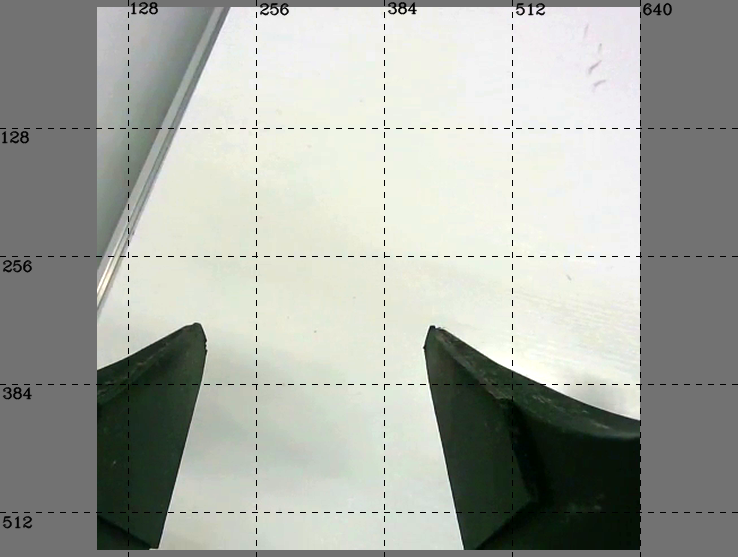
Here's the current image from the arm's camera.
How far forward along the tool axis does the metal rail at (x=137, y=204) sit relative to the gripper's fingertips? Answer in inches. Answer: ~9.8 inches.
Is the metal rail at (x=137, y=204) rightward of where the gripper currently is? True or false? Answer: False.
